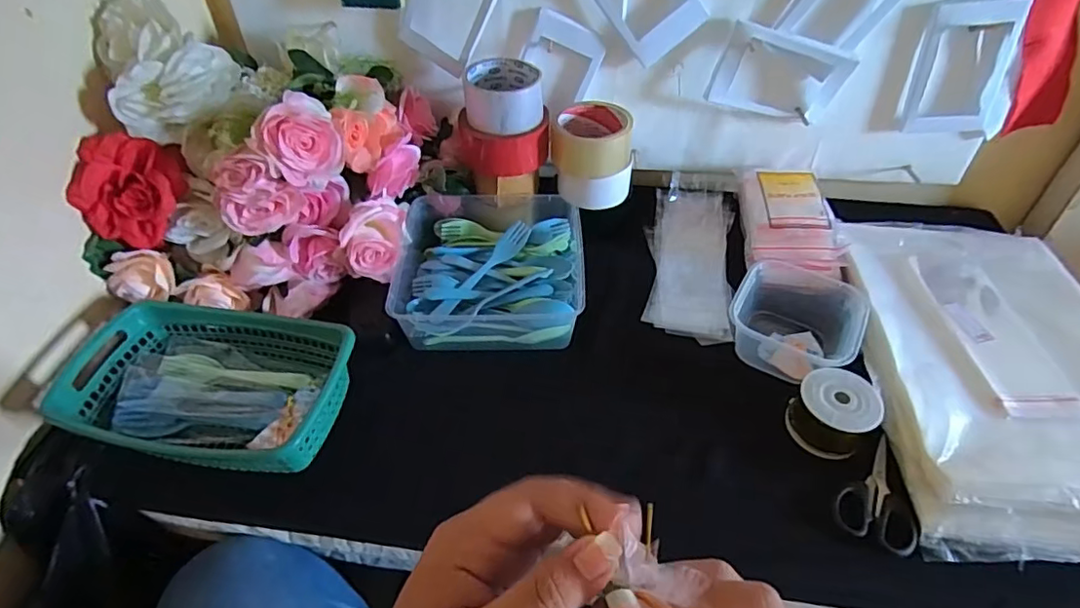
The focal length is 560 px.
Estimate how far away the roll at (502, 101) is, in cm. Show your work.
Edge pixels: (463, 96), (543, 96)
Actual size ≈ 8.9 cm
Size in pixels = 543 − 463 = 80 px
Distance = focal length × actual size ÷ size in pixels = 560 × 8.9 ÷ 80 = 62.3 cm
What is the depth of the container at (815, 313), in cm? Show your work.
Edge pixels: (731, 302), (861, 347)
Actual size ≈ 14.3 cm
Size in pixels = √((861 − 731)² + (347 − 302)²) = 138 px
Distance = focal length × actual size ÷ size in pixels = 560 × 14.3 ÷ 138 = 58.0 cm
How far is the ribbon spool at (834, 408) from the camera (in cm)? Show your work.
Edge pixels: (784, 414), (884, 414)
Actual size ≈ 9.1 cm
Size in pixels = 884 − 784 = 100 px
Distance = focal length × actual size ÷ size in pixels = 560 × 9.1 ÷ 100 = 51.0 cm
